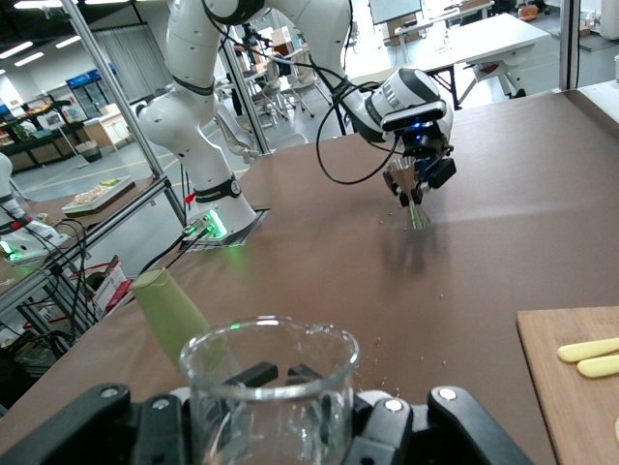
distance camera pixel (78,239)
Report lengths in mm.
1475 mm

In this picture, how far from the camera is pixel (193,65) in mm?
837 mm

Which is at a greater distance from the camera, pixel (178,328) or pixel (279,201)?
pixel (279,201)

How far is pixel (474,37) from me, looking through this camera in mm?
2717 mm

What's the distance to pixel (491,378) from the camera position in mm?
475 mm

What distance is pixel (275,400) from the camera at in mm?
103 mm

